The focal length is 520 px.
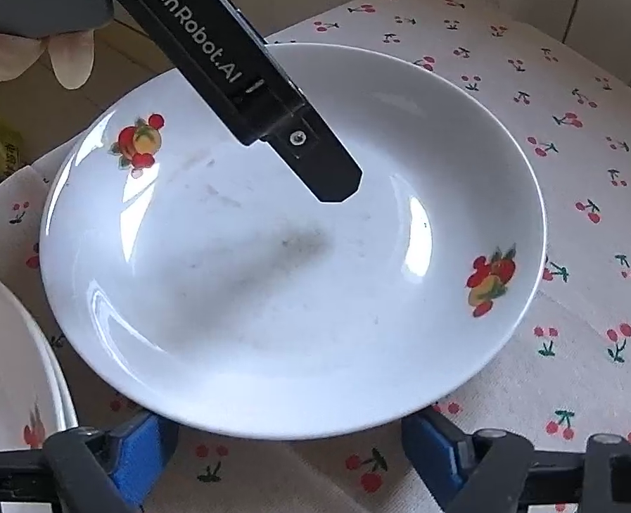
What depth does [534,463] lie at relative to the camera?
0.084 meters

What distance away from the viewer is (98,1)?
0.499 ft

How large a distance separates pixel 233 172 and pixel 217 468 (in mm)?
126

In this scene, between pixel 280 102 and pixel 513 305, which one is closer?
pixel 280 102

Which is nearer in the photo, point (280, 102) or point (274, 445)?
point (280, 102)

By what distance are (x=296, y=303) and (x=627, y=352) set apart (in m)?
0.129

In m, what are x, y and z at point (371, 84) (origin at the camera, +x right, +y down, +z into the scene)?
(0.025, -0.076, 0.225)

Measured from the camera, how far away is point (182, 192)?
0.218m

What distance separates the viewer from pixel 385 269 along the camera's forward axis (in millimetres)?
196

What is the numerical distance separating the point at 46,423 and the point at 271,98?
4.17 inches

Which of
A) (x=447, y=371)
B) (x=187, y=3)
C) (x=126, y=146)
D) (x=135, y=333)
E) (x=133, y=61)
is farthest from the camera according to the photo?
(x=133, y=61)

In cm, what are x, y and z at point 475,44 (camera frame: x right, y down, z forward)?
(9.8, -12.9, 29.1)

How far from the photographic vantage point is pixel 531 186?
0.177m

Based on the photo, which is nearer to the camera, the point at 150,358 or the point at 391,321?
the point at 150,358

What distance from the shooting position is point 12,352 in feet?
0.463

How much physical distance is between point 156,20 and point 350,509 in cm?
14.5

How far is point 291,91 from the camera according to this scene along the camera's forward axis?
126mm

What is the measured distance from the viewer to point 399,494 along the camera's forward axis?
146 mm

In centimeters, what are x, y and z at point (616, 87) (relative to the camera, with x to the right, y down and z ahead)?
(18.7, -10.6, 27.5)

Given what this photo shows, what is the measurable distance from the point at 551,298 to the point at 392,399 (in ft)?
0.305

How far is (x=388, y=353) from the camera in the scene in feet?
0.560

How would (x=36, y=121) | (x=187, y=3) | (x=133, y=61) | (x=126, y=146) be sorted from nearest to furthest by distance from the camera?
(x=187, y=3) → (x=126, y=146) → (x=36, y=121) → (x=133, y=61)

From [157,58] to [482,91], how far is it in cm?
106.3
